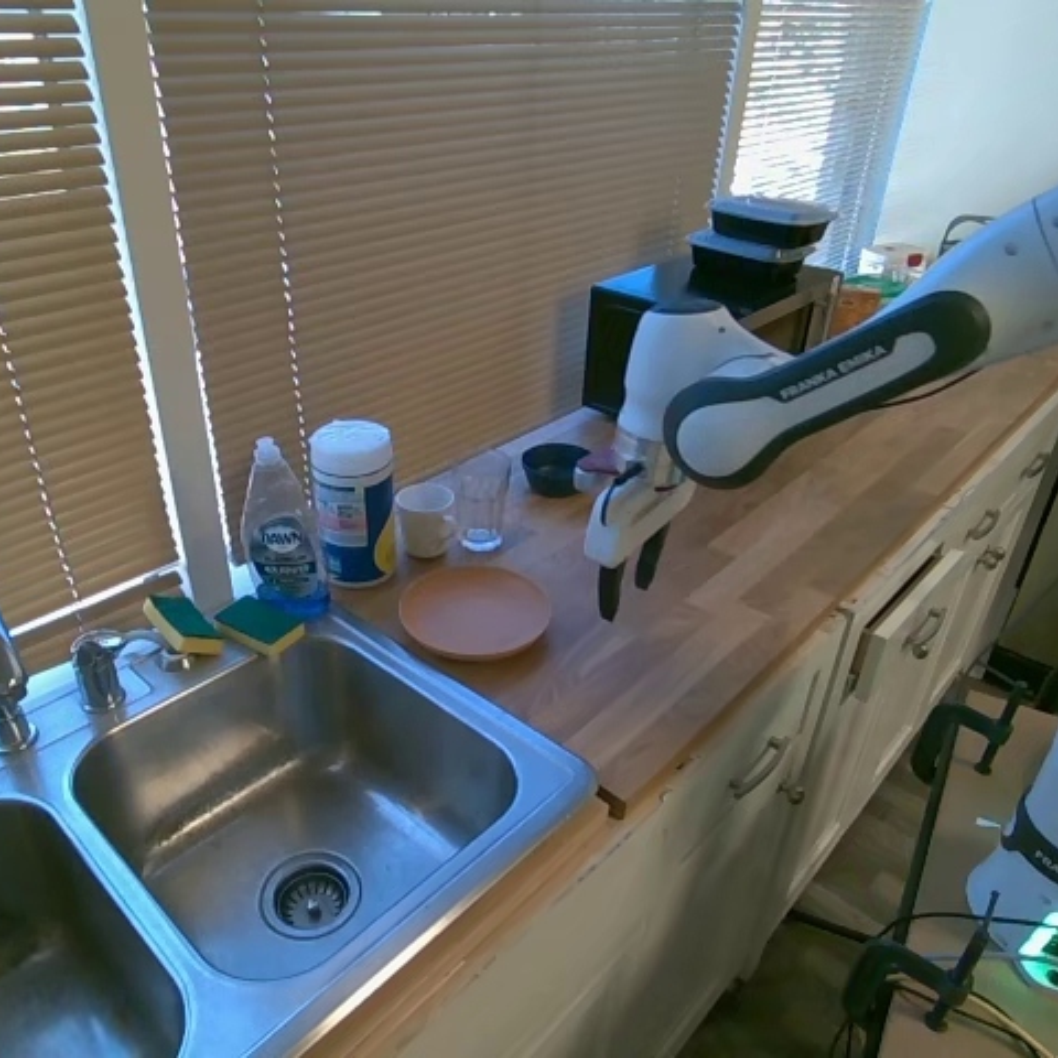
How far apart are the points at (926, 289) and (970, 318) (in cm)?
3.9
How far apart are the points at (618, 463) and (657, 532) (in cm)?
13.4
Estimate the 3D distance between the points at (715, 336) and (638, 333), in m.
0.073
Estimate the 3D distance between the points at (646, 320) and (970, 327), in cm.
28.2
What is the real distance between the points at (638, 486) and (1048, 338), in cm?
36.0
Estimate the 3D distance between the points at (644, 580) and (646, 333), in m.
0.325
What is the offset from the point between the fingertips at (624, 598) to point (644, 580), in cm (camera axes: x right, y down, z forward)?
2.9, -1.9, 2.2
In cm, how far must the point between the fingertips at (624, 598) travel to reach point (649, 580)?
4.2
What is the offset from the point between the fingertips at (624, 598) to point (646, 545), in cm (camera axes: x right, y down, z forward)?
2.6, -6.2, 0.1
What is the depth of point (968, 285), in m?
0.652
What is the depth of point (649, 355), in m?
0.849
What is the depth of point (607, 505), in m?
0.876
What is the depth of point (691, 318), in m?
0.823
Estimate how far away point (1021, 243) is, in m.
0.639
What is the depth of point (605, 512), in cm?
87.8
